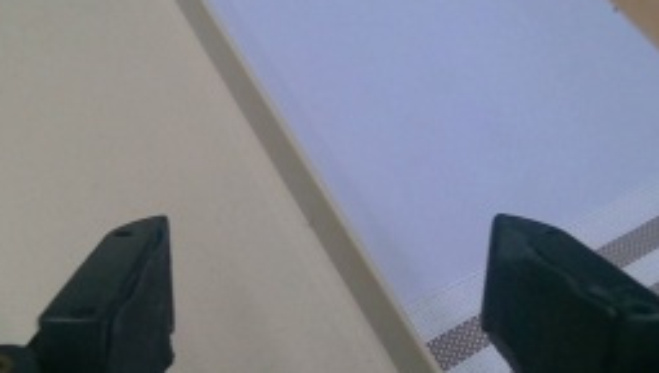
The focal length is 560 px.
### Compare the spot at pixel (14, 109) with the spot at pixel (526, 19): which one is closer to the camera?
spot at pixel (14, 109)

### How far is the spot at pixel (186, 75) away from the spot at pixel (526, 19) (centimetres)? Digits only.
19.1

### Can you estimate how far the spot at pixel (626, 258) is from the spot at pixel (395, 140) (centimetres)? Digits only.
10.8

